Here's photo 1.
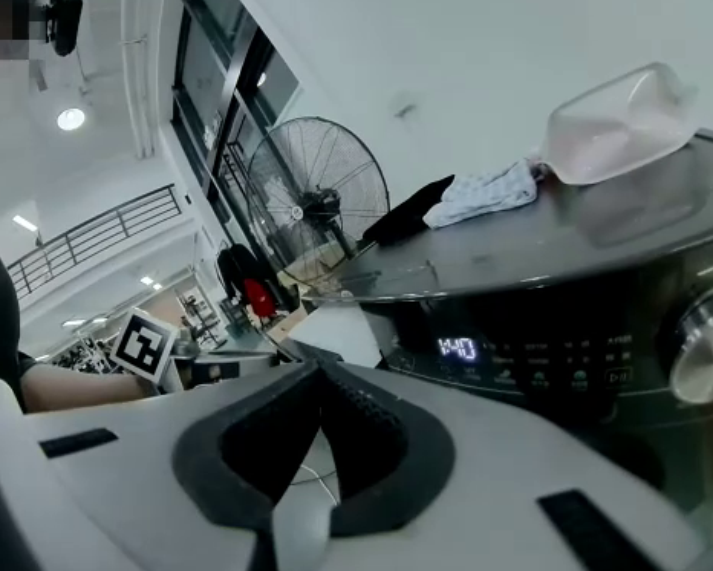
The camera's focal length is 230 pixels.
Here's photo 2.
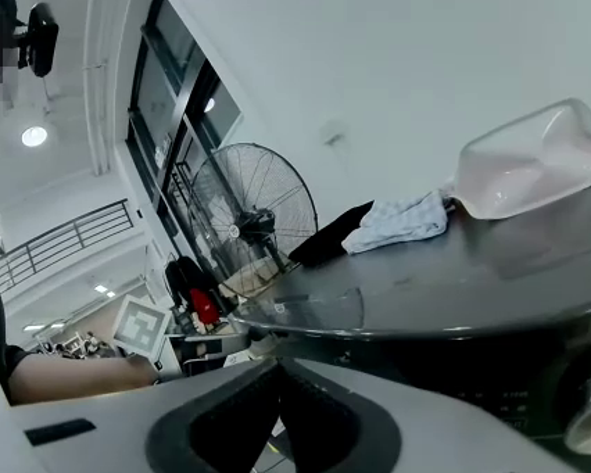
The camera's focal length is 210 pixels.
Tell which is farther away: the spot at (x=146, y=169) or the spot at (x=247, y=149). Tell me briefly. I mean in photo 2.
The spot at (x=146, y=169) is deeper.

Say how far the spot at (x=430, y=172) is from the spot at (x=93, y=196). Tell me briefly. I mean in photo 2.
That's roughly 6.13 m.

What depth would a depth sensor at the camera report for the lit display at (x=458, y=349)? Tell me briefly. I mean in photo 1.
Approximately 0.19 m.

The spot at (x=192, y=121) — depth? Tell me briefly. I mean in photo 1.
It's roughly 2.65 m from the lens.

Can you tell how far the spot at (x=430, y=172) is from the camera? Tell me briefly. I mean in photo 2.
Close to 0.69 m.

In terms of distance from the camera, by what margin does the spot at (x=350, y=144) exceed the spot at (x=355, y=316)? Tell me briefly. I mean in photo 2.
I'd say 0.69 m.

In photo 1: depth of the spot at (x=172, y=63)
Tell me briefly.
It's roughly 1.90 m from the lens.

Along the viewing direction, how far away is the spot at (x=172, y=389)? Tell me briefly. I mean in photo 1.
Maybe 0.19 m.

